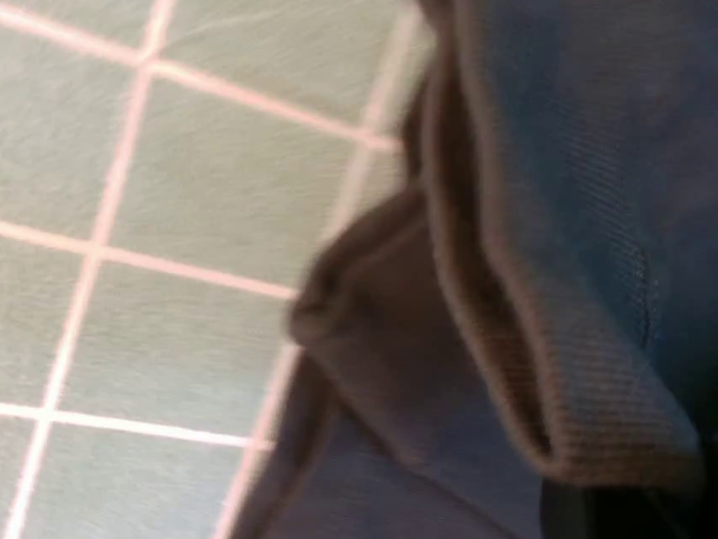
- How far does the camera sit from the ribbed hem at pixel [591, 416] (cm)? Answer in JSON.
- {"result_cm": 10.2}
- How far does the camera sit from point [149, 328] (cm)? Answer in JSON.
- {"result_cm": 16.9}
- How far does the camera sit from point [93, 104] (cm)? Answer in JSON.
- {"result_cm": 15.0}
- How far does the camera sit from point [402, 450] (cm)? Answer in JSON.
- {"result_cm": 21.2}
